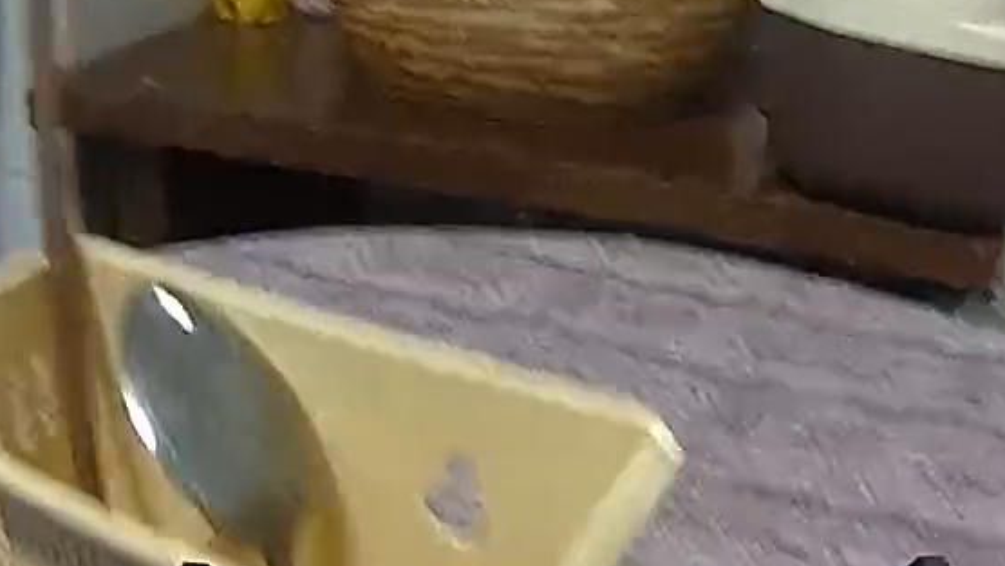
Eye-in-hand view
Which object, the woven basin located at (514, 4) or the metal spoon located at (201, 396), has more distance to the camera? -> The woven basin.
